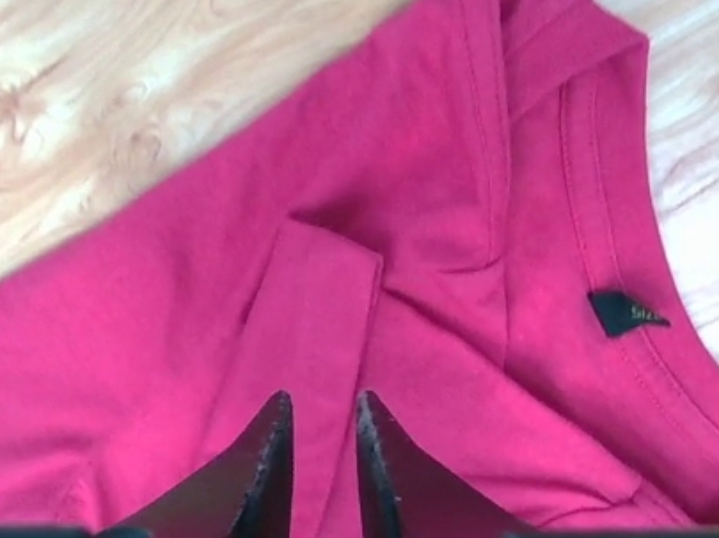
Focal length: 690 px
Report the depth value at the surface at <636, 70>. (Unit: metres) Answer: 0.20 m.
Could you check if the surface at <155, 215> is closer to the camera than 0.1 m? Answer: No.
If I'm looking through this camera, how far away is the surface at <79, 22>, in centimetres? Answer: 23 cm.
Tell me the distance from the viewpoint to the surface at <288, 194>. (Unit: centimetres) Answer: 23 cm.
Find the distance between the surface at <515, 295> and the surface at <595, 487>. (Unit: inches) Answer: 3 in.
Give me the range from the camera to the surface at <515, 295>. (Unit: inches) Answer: 9 in.
